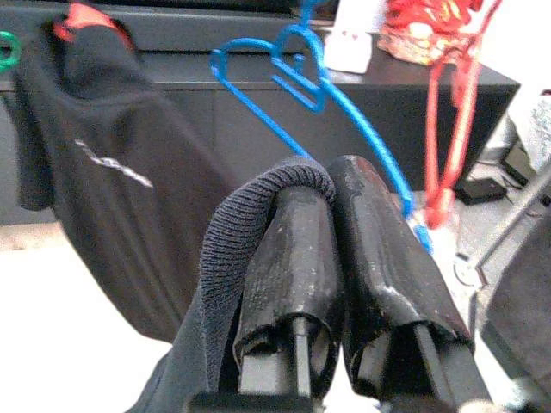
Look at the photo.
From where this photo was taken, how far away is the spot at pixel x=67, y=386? 77.3cm
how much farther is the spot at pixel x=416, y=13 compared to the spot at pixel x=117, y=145 62.5cm
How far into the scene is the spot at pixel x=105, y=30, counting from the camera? 24.2cm
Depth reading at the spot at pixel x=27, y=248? 104.5cm
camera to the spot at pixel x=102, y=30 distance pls 24.2cm
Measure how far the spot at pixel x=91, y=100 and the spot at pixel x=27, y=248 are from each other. 101.5cm
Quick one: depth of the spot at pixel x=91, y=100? 26.4cm
